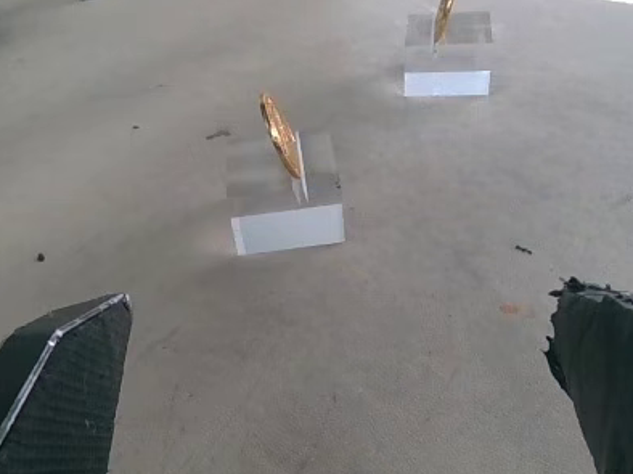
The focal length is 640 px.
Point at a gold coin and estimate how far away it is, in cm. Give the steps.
Pixel: (285, 138)
Endpoints: (262, 94), (301, 173)
Apparent size = sqrt((301 - 262)^2 + (173 - 94)^2) = 88 px
Physical size: about 2.3 cm
Distance from the camera = focal length * physical size / apparent size = 640 * 2.3 / 88 = 16.7 cm
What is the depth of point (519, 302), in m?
0.150
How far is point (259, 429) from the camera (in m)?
0.135
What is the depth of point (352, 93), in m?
0.230
